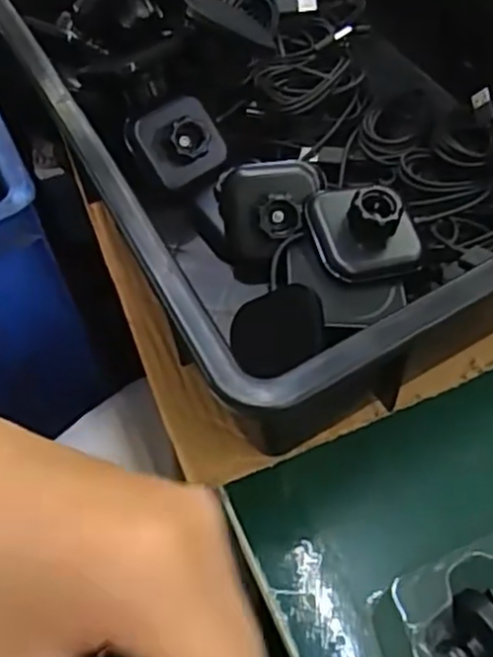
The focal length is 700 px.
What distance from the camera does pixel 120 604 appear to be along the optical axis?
0.156 m

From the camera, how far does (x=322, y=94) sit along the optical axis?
433 mm

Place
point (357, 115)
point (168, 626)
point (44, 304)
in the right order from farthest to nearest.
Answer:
point (44, 304) → point (357, 115) → point (168, 626)

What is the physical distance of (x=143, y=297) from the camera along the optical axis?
395mm

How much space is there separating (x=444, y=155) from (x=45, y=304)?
33.4 centimetres

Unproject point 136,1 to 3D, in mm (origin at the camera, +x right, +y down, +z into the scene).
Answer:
(-65, -195, 399)

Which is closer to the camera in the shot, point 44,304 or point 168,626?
point 168,626

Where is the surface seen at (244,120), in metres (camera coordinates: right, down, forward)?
(-0.001, -0.137, 0.443)

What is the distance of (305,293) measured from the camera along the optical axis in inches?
13.13

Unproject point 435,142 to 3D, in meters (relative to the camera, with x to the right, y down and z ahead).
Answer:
(0.114, -0.113, 0.409)

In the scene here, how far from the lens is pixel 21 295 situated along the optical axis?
55.2 centimetres

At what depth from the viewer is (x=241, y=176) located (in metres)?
0.384

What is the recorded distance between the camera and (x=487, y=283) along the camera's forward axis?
285mm

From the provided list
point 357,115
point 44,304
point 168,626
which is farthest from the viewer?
point 44,304

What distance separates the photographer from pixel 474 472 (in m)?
0.349

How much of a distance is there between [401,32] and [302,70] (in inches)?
4.35

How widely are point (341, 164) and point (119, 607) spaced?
1.046ft

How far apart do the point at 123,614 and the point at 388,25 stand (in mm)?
477

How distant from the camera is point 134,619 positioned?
0.508 ft

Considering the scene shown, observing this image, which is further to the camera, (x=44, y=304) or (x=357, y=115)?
(x=44, y=304)

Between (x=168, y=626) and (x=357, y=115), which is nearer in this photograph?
(x=168, y=626)

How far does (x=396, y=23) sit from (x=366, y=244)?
23.7cm

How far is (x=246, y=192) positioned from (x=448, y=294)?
14.4 centimetres
